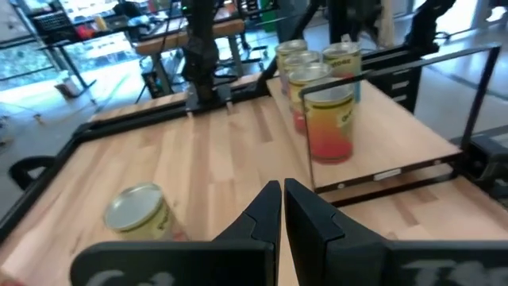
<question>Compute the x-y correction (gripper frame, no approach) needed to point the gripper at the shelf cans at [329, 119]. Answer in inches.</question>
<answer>right by 3.1 inches, down by 0.9 inches</answer>
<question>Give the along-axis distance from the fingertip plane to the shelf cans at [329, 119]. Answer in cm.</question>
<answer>~21.0 centimetres</answer>
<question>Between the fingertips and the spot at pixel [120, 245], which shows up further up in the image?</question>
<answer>the fingertips</answer>
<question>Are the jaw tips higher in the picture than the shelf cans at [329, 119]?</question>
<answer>no</answer>
